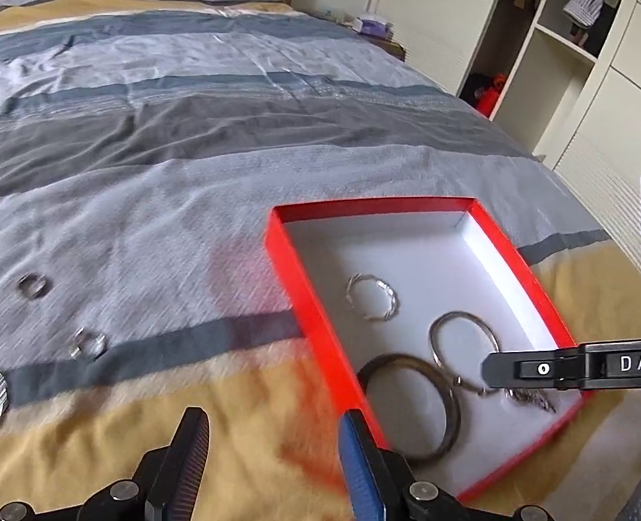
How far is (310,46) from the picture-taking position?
810 mm

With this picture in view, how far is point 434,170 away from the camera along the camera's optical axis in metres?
0.436

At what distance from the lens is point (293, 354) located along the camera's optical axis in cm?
22.0

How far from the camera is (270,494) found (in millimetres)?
156

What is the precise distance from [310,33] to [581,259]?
2.864 ft

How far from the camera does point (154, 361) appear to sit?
0.192 metres

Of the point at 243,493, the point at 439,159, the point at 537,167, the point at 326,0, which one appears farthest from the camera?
the point at 326,0

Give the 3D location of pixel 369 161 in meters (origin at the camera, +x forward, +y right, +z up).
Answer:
(0.401, 0.053, 0.107)

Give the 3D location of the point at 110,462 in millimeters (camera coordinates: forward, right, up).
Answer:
(144, -100, -95)

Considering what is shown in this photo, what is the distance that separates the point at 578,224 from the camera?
0.493 m

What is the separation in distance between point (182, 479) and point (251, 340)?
0.470ft

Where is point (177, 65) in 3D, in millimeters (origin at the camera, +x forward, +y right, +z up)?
(541, -220, 332)

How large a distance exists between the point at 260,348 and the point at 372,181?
0.726 feet

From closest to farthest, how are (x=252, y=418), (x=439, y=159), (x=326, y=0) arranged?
(x=252, y=418), (x=439, y=159), (x=326, y=0)

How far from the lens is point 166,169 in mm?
318

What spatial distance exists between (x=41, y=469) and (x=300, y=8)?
6.805 feet

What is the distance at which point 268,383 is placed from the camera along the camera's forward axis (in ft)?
0.662

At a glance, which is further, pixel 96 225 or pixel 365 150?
pixel 365 150

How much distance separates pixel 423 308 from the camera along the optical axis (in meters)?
0.280

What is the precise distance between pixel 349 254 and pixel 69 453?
23.2 cm

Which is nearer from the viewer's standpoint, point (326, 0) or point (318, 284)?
point (318, 284)

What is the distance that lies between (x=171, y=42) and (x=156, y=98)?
32.5cm

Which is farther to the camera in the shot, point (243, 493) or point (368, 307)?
point (368, 307)
